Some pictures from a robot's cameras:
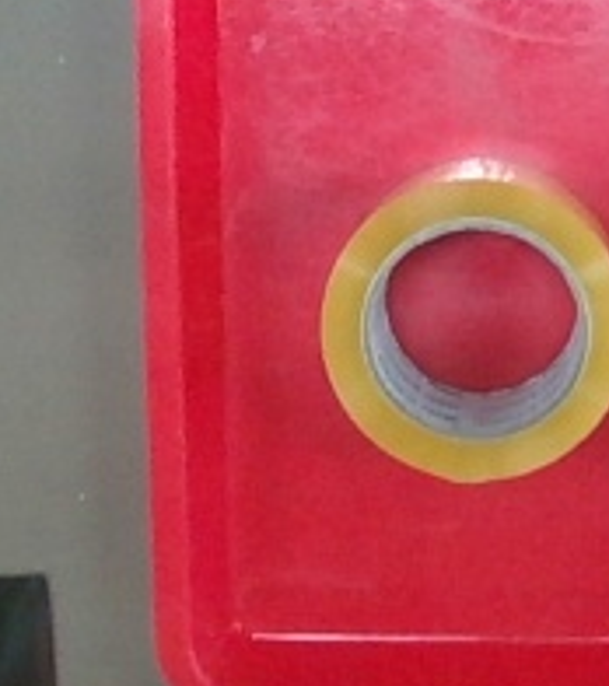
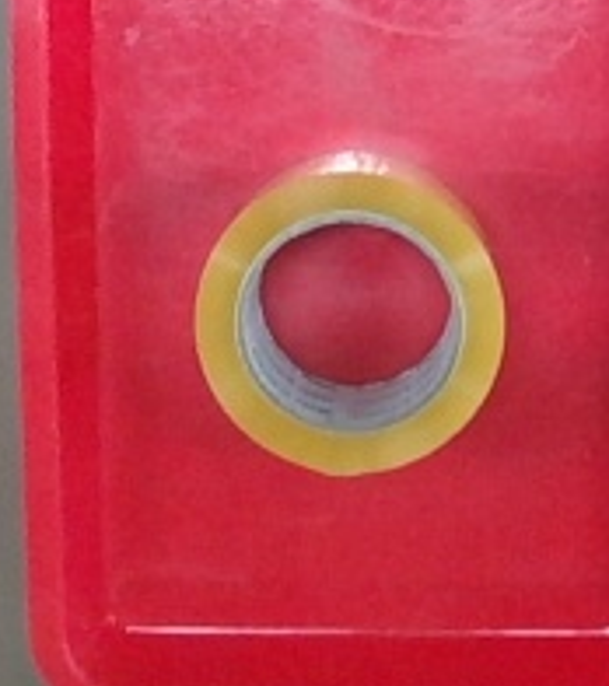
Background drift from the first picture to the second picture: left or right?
Left.

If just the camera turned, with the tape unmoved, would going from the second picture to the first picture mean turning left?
Yes.

